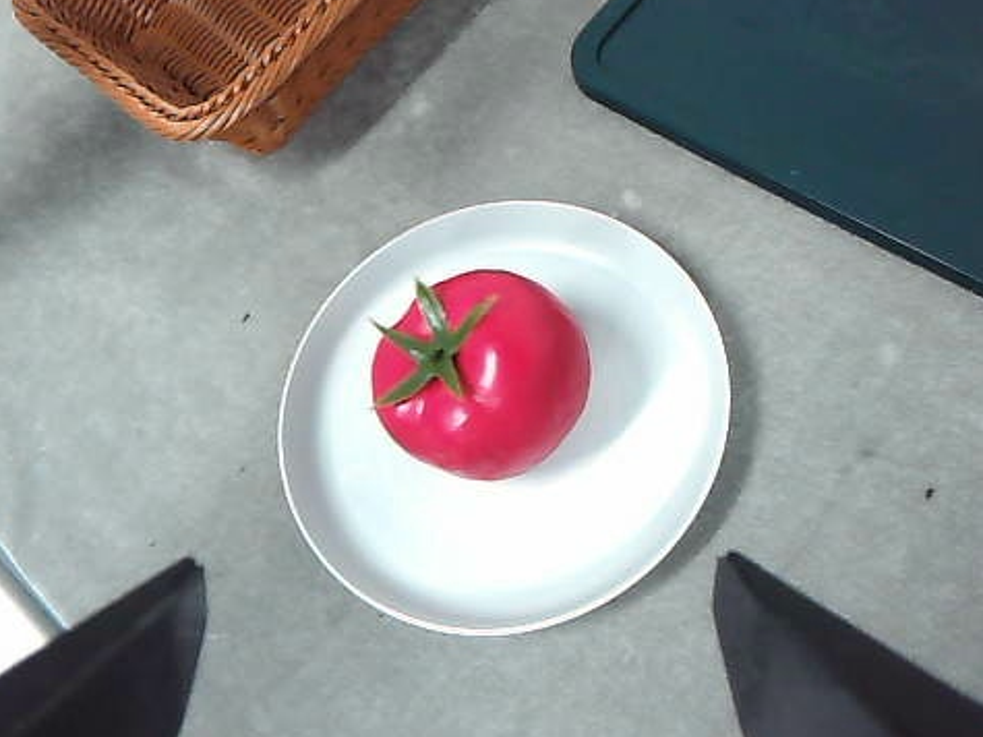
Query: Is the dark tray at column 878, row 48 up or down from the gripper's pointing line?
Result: up
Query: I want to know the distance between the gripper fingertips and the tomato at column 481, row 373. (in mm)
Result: 209 millimeters
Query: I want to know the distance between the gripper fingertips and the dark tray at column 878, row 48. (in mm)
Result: 373 millimeters
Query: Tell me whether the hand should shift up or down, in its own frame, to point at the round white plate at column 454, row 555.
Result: down
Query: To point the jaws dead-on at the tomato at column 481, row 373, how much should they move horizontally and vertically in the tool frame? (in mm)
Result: right: 7 millimeters, down: 51 millimeters
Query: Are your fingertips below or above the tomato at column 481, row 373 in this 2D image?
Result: below
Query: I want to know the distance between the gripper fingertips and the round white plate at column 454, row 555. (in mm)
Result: 249 millimeters
